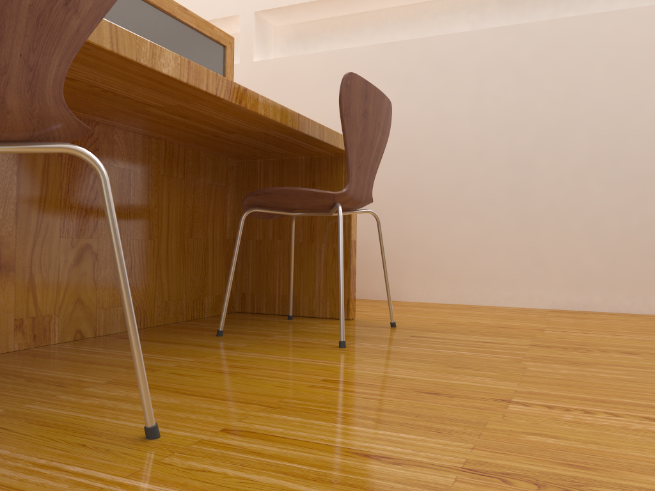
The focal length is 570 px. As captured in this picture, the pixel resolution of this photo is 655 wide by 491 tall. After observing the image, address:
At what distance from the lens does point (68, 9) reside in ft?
2.02

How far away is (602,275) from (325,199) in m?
1.39

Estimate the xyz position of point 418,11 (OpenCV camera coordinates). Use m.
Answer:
(0.45, -1.16, 2.82)

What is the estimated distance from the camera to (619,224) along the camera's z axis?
7.39 ft

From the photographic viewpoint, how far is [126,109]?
132 cm

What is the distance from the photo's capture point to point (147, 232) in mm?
1651

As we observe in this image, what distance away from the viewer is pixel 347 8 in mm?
2901

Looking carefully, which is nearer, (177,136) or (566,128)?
(177,136)

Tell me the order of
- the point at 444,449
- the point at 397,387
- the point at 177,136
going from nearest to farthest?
1. the point at 444,449
2. the point at 397,387
3. the point at 177,136

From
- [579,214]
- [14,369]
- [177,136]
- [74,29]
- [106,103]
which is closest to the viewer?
[74,29]

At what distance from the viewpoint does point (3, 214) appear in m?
1.24

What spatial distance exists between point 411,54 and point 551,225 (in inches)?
39.2

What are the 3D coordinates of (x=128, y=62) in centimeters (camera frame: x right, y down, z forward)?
(-34, -32, 98)

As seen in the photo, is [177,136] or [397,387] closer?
[397,387]

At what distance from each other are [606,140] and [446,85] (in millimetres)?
705

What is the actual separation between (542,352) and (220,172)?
3.93 feet

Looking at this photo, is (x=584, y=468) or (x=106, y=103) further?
(x=106, y=103)

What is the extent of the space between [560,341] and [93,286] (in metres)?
1.24

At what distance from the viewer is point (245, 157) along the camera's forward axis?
201 centimetres

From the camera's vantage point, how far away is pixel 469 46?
8.20ft

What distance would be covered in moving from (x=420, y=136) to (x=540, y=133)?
51 centimetres

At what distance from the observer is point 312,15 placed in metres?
2.99

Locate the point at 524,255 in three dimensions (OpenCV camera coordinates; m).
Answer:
(0.83, 0.04, 2.40)
